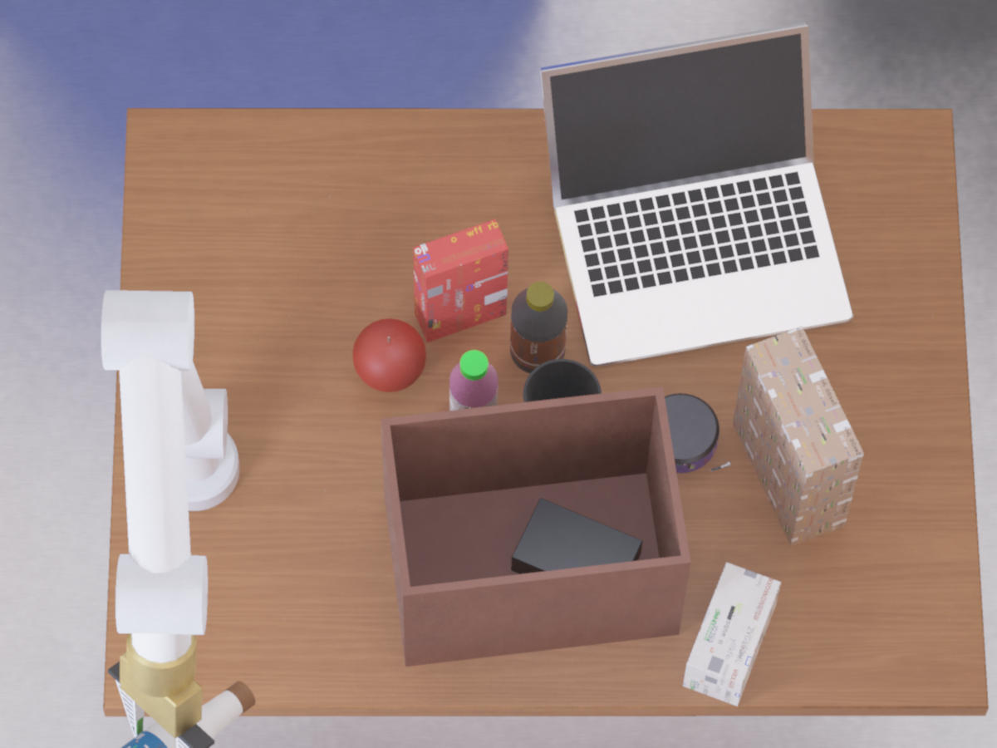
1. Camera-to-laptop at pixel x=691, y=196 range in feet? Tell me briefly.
Estimated at 14.0 ft.
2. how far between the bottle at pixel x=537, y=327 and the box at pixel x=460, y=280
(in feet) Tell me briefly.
Best guess: 0.3 ft.
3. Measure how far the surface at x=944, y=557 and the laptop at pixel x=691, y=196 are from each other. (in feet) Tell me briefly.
Estimated: 1.7 ft.
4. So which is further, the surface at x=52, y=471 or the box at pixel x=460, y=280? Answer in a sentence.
The more distant is the surface at x=52, y=471.
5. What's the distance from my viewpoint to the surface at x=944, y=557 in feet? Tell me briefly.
Roughly 13.5 ft from the viewpoint.
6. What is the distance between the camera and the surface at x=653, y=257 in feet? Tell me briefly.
Looks like 13.9 ft.
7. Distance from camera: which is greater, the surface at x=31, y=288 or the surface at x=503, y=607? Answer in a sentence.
The surface at x=31, y=288 is the more distant one.
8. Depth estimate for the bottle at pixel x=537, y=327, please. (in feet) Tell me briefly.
Around 13.4 ft.
